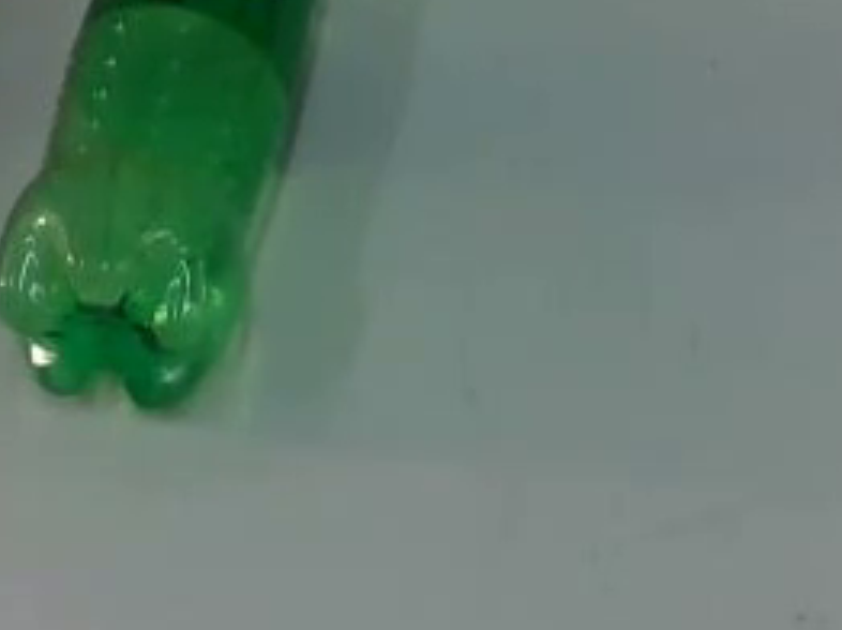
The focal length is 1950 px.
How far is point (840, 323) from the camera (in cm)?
51.9
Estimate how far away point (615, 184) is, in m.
0.556
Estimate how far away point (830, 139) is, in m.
0.564
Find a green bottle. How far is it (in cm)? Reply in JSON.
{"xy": [126, 242], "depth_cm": 48.2}
